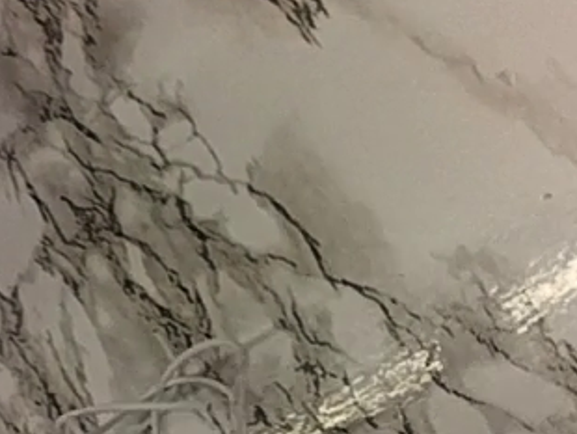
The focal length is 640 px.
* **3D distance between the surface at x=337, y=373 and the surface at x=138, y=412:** 60 mm
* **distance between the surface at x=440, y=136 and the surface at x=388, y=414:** 73 mm
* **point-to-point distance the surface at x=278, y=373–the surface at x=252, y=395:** 10 mm
